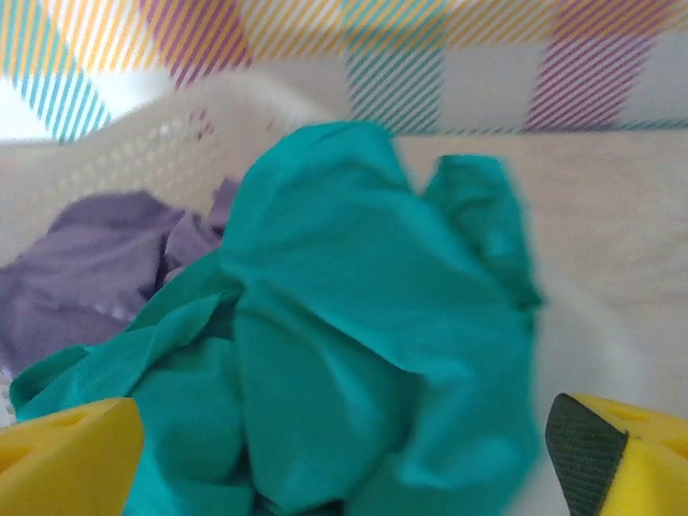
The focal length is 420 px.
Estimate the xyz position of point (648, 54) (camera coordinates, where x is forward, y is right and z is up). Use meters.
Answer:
(0.363, 0.269, 0.178)

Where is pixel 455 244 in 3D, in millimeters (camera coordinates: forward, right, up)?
(205, 56, 7)

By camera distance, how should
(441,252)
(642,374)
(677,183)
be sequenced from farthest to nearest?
1. (677,183)
2. (642,374)
3. (441,252)

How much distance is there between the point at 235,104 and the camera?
0.34 m

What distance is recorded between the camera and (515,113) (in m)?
0.42

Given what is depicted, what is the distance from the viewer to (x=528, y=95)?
40.2cm

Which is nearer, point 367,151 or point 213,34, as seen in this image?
point 367,151

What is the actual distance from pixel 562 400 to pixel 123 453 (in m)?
0.09

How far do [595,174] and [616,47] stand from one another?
0.11 meters

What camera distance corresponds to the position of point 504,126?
0.43m

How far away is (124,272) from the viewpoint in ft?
0.87

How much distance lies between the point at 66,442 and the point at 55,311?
0.21 metres

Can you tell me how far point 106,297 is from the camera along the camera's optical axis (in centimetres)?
24.8

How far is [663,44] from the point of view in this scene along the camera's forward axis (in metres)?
0.36

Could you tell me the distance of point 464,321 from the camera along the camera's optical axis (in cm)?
18.1

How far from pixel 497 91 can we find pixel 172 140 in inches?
11.73

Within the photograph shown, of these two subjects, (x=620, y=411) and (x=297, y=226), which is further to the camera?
(x=297, y=226)
